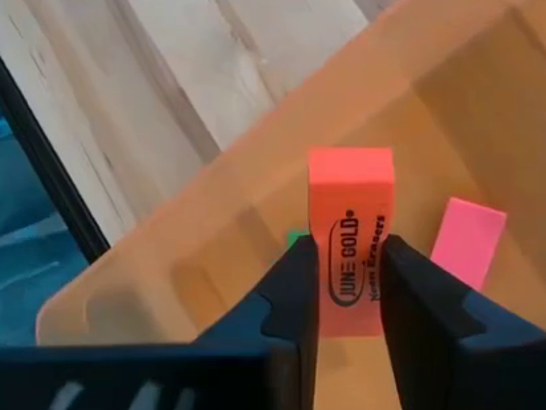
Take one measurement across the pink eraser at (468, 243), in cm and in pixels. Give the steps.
True size ≈ 2.0 cm
Endpoints: (439, 233), (494, 252)
Size in the image = √((494 - 439)² + (252 - 233)²) = 58 px
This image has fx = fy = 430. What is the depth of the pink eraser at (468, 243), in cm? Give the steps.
Depth = focal length × true size / size in the image = 430 × 2.0 / 58 = 14.8 cm
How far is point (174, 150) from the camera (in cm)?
21.2
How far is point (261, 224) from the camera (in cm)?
19.9
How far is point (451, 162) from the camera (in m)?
0.164
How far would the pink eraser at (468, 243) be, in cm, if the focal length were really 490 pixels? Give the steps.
Depth = focal length × true size / size in the image = 490 × 2.0 / 58 = 16.9 cm
